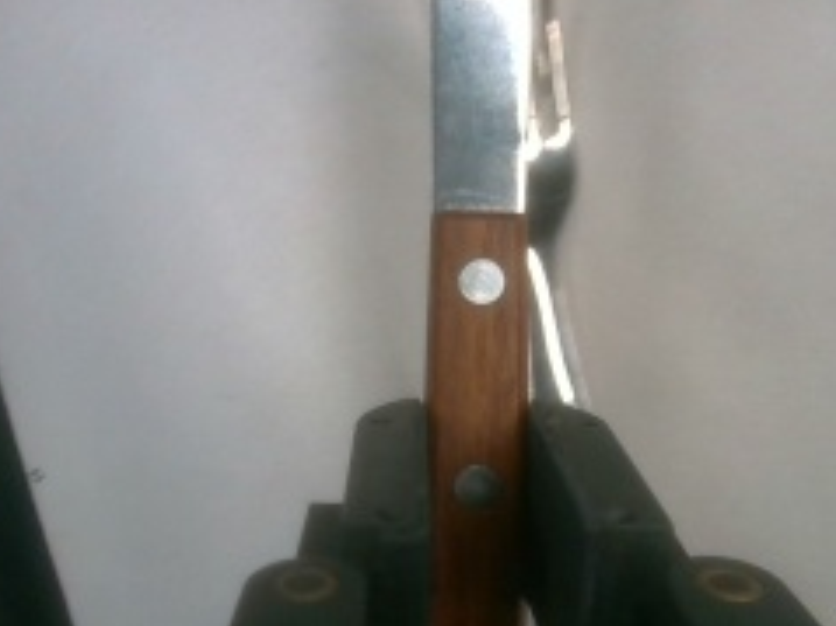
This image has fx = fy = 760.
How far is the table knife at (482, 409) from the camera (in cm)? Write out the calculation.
Actual size ~ 1.1 cm
Endpoints: (428, 408), (526, 410)
Size in the image = sqrt((526 - 428)**2 + (410 - 408)**2) = 98 px
Distance = focal length * actual size / size in the image = 760 * 1.1 / 98 = 8.5 cm
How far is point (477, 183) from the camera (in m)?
0.088
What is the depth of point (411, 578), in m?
0.070
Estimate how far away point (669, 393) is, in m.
0.150
